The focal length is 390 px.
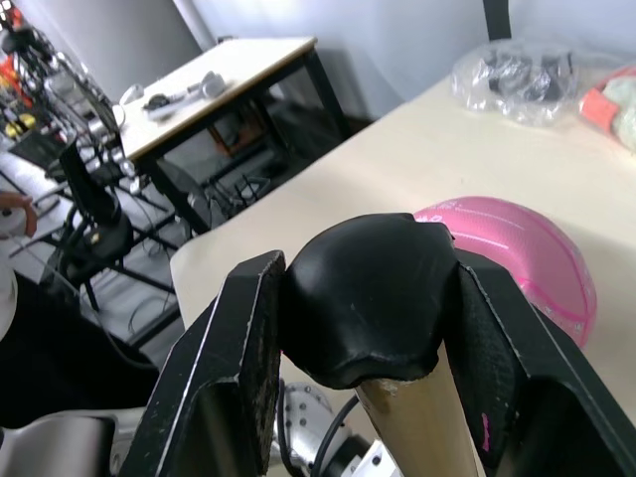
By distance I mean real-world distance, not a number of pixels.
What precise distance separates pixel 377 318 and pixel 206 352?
31 mm

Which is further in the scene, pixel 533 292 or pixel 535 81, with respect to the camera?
pixel 535 81

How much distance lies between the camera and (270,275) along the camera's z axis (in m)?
0.083

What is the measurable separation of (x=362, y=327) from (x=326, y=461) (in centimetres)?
26.4

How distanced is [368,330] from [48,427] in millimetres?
333

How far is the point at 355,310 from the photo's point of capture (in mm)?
75

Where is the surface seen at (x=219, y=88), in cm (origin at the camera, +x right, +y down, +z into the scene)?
(-37.1, -57.0, 147.5)

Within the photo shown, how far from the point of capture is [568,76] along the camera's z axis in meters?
0.554

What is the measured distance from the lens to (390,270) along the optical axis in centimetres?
7.9

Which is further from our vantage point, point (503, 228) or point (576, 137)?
point (576, 137)

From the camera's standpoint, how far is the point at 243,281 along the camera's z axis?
0.076m

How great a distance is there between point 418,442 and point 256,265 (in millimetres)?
64

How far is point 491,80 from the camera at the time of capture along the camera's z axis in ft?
2.111

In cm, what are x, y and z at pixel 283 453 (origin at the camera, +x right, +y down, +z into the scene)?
(-2.4, 16.2, 28.9)

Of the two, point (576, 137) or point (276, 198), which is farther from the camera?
point (276, 198)

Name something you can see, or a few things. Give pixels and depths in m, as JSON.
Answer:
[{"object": "black handle", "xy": [366, 297], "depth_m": 0.076}]

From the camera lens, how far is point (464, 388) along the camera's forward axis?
77 mm

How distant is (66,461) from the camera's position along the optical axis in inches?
10.98
